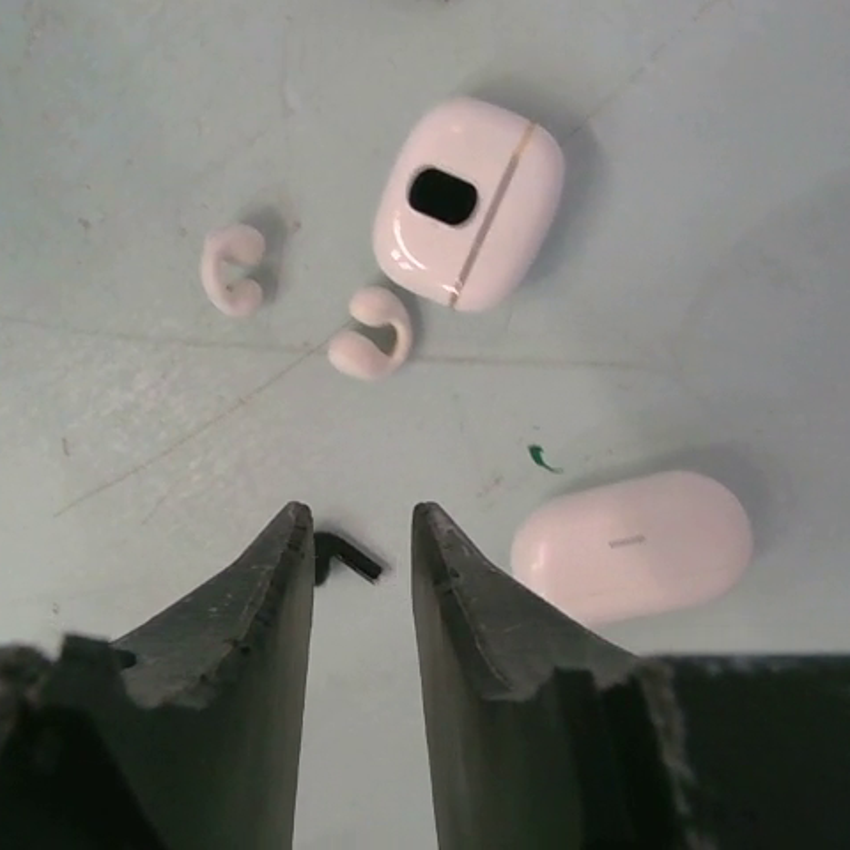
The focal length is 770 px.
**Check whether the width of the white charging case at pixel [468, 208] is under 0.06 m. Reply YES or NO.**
YES

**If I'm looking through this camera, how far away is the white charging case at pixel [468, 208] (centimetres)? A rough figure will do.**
Looking through the camera, the white charging case at pixel [468, 208] is about 20 cm away.

